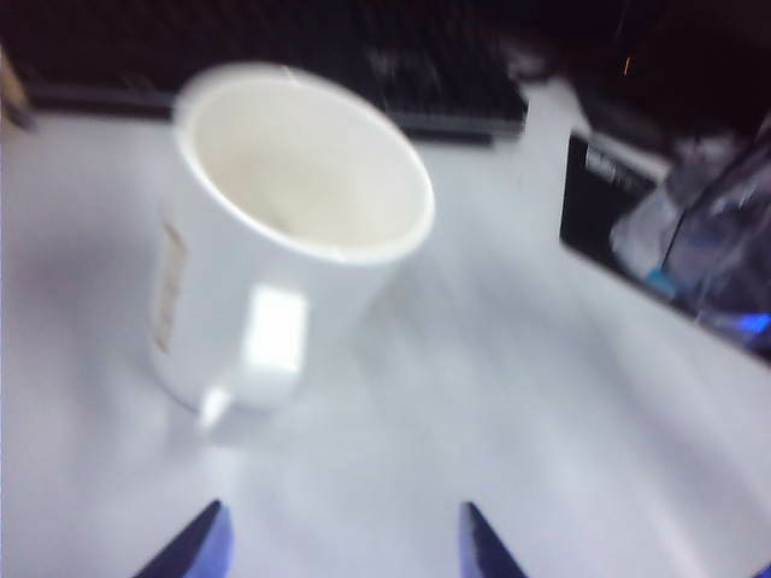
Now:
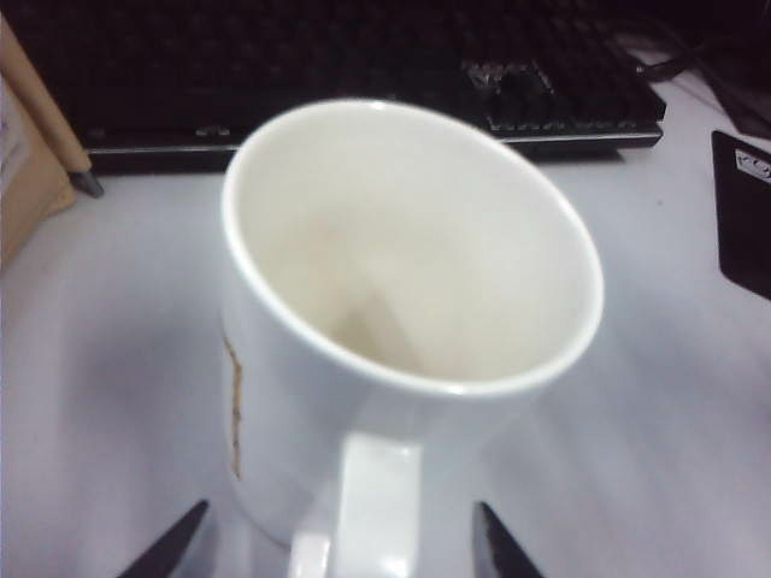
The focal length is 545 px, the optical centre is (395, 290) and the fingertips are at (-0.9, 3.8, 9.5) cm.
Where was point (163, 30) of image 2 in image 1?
out of view
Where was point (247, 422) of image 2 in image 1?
[181, 294]
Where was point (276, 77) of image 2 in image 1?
[198, 42]
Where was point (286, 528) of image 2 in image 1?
[200, 390]
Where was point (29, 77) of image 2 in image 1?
out of view
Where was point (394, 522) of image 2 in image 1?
[287, 342]
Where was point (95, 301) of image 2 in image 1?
[34, 221]
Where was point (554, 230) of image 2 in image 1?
[406, 172]
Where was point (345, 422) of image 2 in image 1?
[256, 278]
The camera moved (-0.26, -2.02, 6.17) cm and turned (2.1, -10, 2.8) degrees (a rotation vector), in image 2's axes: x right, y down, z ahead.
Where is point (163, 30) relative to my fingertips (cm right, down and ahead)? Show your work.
Match in image 1: out of view, so can't triangulate
Depth ≈ 27.6 cm
Right of the camera = (x - centre x) × depth / focal length = (163 - 395) × 27.6 / 545 = -11.7 cm
Down from the camera = (y - centre y) × depth / focal length = (30 - 290) × 27.6 / 545 = -13.2 cm
Offset = (right, down, depth) - fingertips = (-11.7, -13.2, 27.6) - (-0.9, 3.8, 9.5) = (-10.8, -17.0, 18.1) cm
Between the fingers? no
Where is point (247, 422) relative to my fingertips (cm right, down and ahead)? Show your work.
Match in image 1: (181, 294)
Lens distortion: small
Corrected for the turn = (181, 294) rotated by (-2.1, 10, -2.8) degrees = (285, 321)
Disparity in y = 321 - 422 = -101 px
Pixels from centre = 321 - 290 = 31 px
Depth = (focal length × move down - pixels from centre × move ahead) / disparity = (545 × (-2.02) - 31 × 6.17) / (-101) = (-1100.9 - 191.27) / (-101) = -1292.17 / (-101) = 12.8 cm
Right of the camera = (x - centre x) × depth / focal length = (247 - 395) × 12.8 / 545 = -3.5 cm
Down from the camera = (y - centre y) × depth / focal length = (422 - 290) × 12.8 / 545 = 3.1 cm
Offset = (right, down, depth) - fingertips = (-3.5, 3.1, 12.8) - (-0.9, 3.8, 9.5) = (-2.6, -0.7, 3.3) cm
Between the fingers? no
